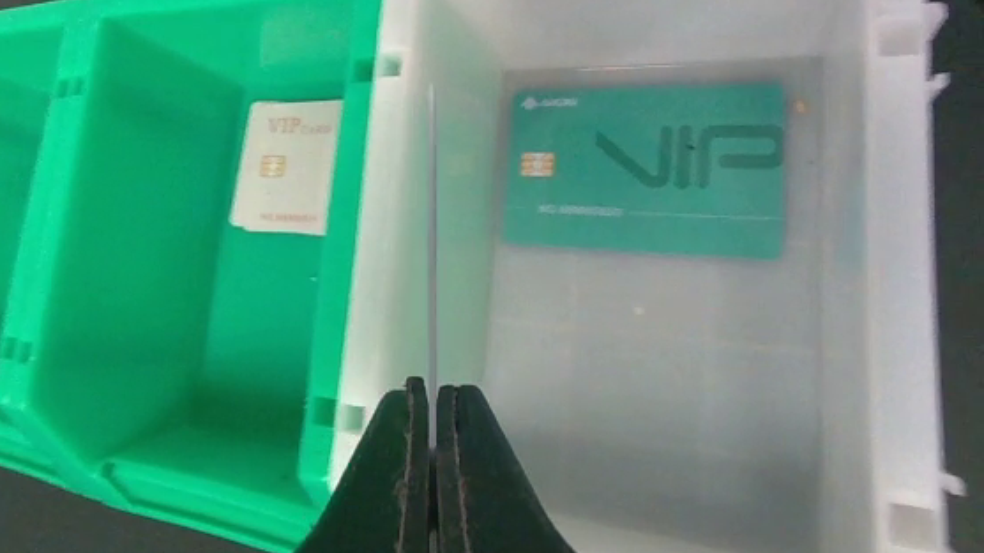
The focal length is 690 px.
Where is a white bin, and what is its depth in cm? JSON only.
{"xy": [723, 419], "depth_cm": 19.9}
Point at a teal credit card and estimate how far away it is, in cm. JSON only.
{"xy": [643, 170], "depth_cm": 22.1}
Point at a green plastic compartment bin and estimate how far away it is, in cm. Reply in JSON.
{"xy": [168, 370], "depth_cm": 26.6}
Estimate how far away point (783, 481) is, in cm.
18.9
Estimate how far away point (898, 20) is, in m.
0.133
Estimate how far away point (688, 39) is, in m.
0.203
